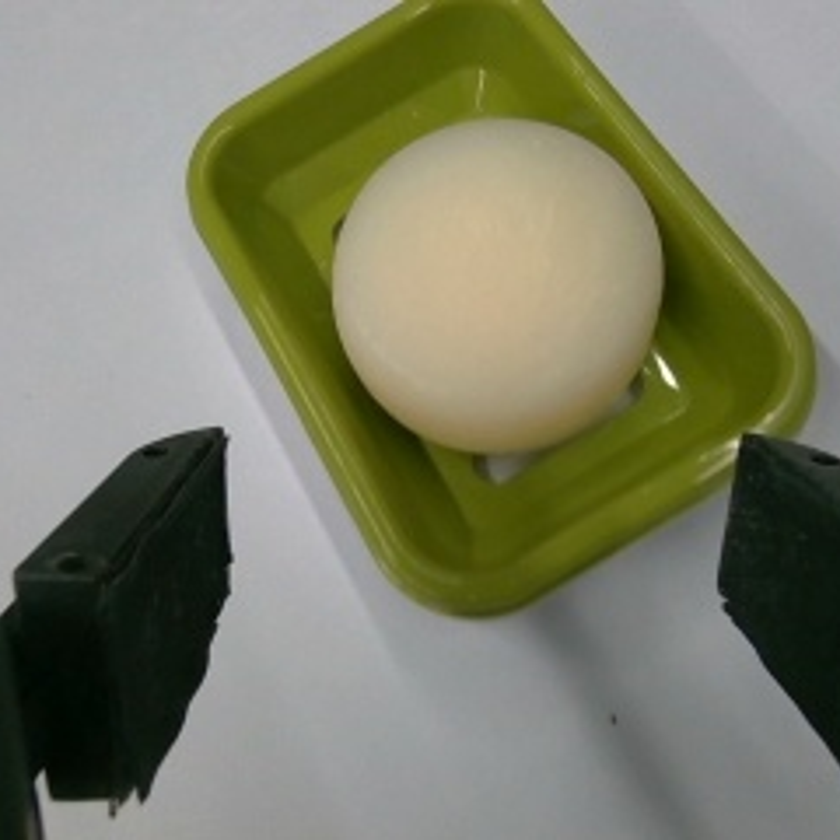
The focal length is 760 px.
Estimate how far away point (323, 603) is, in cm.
18.0
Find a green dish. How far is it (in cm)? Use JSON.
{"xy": [754, 358], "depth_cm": 15.1}
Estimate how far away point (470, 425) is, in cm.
14.5
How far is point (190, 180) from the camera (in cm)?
17.4
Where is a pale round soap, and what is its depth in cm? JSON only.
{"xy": [498, 278], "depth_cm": 14.1}
